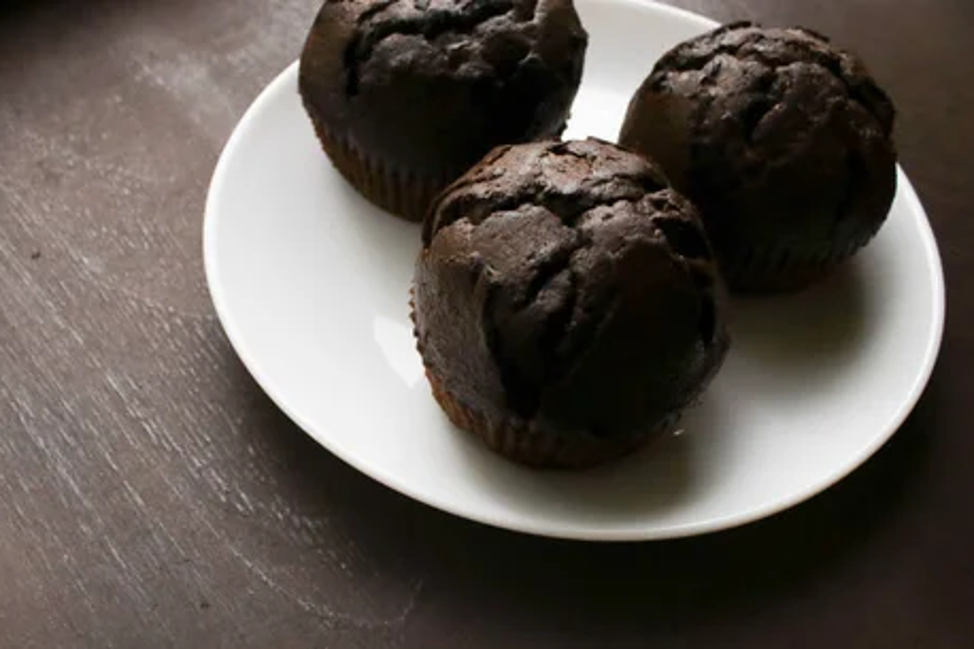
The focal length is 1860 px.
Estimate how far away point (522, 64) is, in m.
0.469
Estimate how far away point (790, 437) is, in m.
0.445
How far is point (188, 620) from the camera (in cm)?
42.6
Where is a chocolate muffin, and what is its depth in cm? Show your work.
Location: (566, 303)
Opposite edges: (536, 145), (596, 460)
Apparent size = √((596 - 536)² + (460 - 145)²) = 321 px
Real size ≈ 7.2 cm
Distance = focal length × real size / apparent size = 1860 × 7.2 / 321 = 41.7 cm
